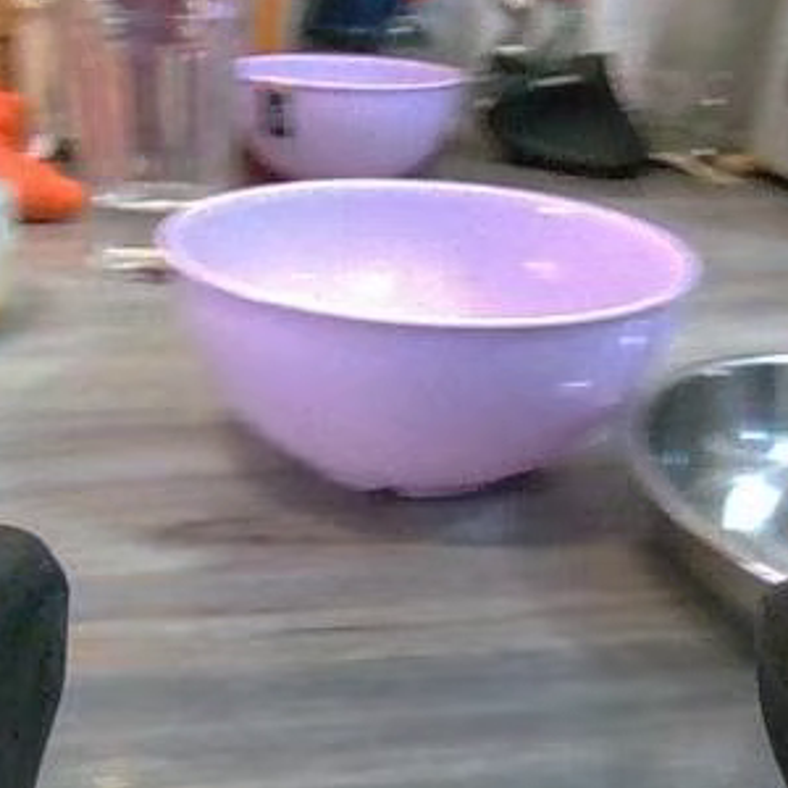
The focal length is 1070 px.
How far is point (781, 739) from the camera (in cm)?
9.9
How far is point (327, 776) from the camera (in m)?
0.20
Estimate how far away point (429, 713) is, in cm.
21.8
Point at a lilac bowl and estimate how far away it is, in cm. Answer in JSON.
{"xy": [424, 337], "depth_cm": 22.6}
